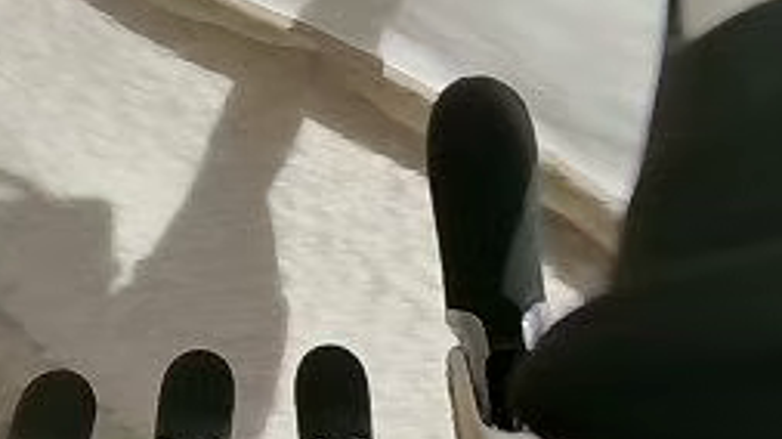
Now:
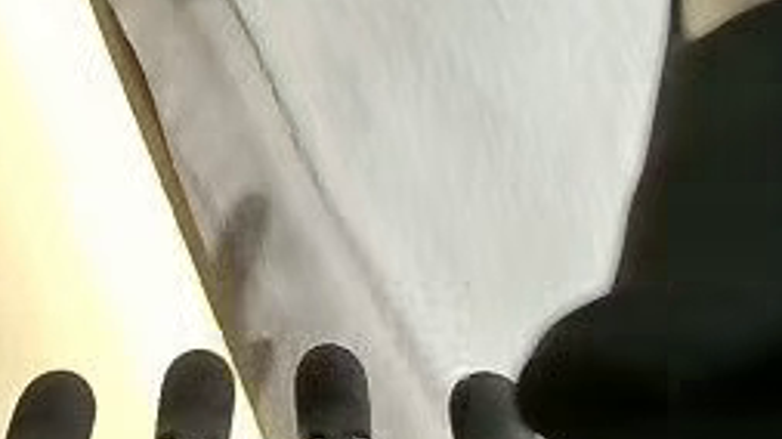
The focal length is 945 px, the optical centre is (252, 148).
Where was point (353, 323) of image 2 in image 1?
out of view
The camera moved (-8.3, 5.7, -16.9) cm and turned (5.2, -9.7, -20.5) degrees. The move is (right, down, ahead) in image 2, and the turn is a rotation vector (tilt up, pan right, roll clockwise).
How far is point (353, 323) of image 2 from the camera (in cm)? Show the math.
Same point in image 1: out of view, so can't triangulate
Depth ≈ 41.4 cm
